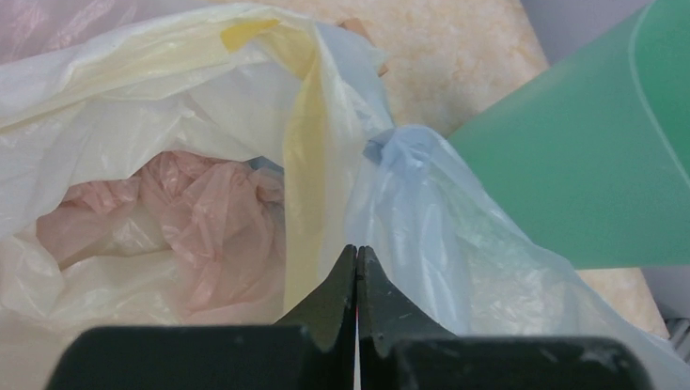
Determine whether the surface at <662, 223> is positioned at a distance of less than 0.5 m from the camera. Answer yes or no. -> yes
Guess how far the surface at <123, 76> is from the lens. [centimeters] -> Roughly 16.2 cm.
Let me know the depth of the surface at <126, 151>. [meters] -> It's 0.236 m away.
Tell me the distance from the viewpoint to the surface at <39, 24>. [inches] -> The camera is 11.0 in from the surface at <39, 24>.
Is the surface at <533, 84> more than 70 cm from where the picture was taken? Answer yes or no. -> no
